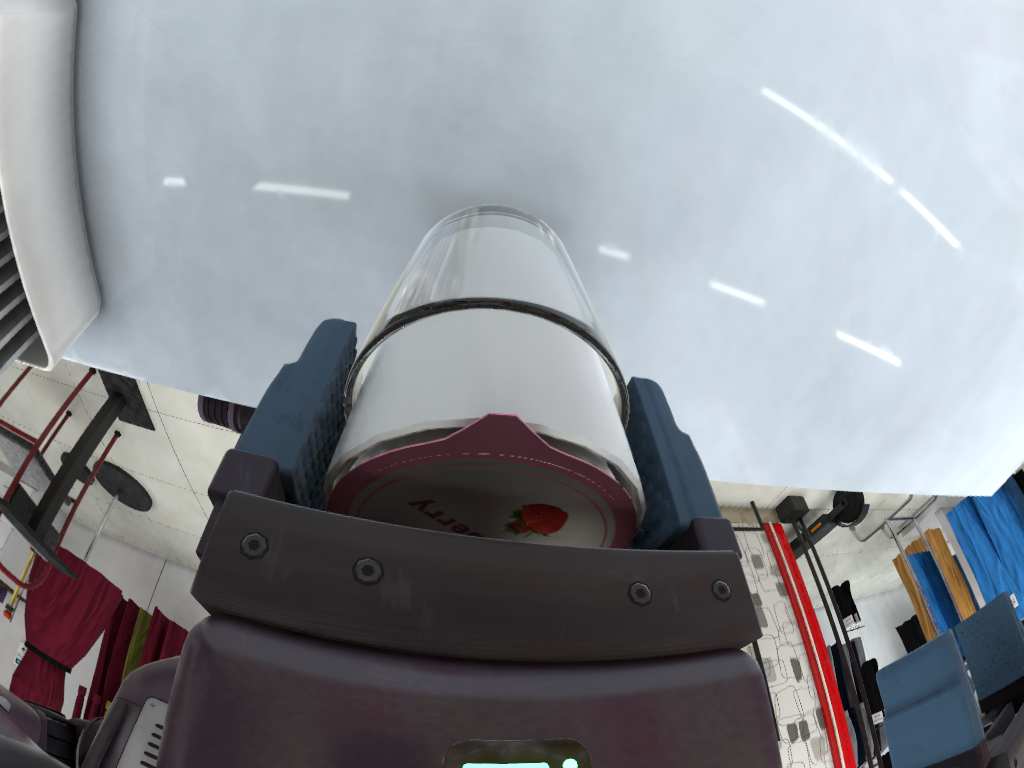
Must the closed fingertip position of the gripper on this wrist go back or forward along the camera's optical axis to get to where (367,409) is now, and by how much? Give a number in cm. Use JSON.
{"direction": "back", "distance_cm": 4.7}

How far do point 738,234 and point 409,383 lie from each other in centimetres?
20.0

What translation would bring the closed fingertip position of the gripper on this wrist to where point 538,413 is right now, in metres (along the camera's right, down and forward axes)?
(0.012, 0.001, -0.057)

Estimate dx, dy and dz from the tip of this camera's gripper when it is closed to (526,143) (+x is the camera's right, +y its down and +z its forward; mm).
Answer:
(14, -112, 43)

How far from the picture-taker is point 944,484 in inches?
16.06

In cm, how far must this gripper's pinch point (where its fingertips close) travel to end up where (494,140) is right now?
12.0

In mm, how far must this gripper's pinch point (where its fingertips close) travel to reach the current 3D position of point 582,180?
120

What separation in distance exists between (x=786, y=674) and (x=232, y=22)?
6.800ft

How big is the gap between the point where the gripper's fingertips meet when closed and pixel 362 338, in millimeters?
138

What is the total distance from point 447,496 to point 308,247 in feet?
0.590

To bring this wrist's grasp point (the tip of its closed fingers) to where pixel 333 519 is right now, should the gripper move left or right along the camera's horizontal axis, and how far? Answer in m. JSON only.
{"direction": "left", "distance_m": 0.020}

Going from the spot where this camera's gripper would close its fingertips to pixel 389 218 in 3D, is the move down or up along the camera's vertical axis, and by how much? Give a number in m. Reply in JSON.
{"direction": "up", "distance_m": 0.085}

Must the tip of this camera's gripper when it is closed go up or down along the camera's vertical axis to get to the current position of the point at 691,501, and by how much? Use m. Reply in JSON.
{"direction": "down", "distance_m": 0.023}

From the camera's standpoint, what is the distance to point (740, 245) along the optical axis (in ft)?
0.671

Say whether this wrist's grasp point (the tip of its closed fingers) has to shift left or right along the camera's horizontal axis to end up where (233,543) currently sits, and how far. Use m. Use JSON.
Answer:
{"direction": "left", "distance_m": 0.033}

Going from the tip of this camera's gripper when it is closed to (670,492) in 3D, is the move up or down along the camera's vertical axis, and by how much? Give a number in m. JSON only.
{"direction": "down", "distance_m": 0.021}

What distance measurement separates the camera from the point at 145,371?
0.819ft

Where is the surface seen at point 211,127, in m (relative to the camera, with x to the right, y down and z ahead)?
(-0.149, -0.128, 0.153)

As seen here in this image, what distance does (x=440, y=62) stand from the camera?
0.148m

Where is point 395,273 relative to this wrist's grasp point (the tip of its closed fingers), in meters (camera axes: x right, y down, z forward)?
(-0.052, -0.061, 0.084)
